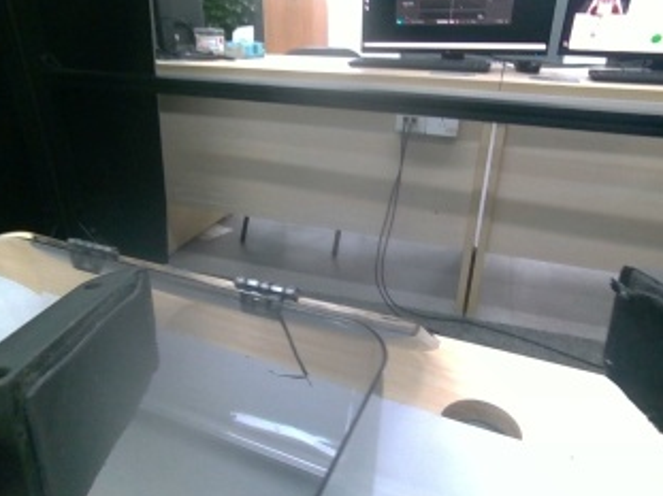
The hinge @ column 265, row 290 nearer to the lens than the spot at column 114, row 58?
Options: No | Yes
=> Yes
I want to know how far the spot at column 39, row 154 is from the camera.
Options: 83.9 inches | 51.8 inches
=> 51.8 inches
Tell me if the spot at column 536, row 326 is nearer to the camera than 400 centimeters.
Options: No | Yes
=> Yes
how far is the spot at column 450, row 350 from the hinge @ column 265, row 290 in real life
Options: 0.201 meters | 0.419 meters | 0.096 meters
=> 0.201 meters
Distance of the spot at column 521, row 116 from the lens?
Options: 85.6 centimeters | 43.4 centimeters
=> 85.6 centimeters
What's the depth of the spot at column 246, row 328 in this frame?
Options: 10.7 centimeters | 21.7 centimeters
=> 21.7 centimeters
